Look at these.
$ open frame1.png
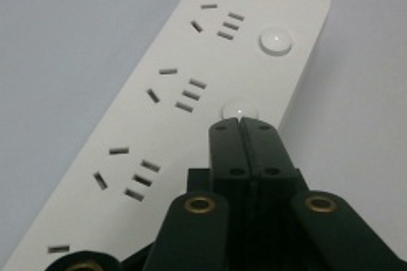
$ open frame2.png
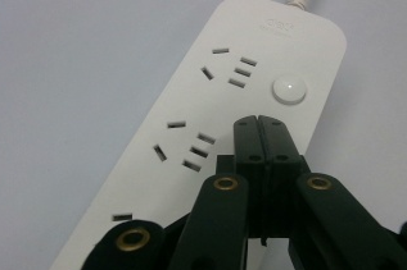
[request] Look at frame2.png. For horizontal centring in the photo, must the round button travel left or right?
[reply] Left.
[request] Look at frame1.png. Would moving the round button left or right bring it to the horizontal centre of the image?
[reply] Left.
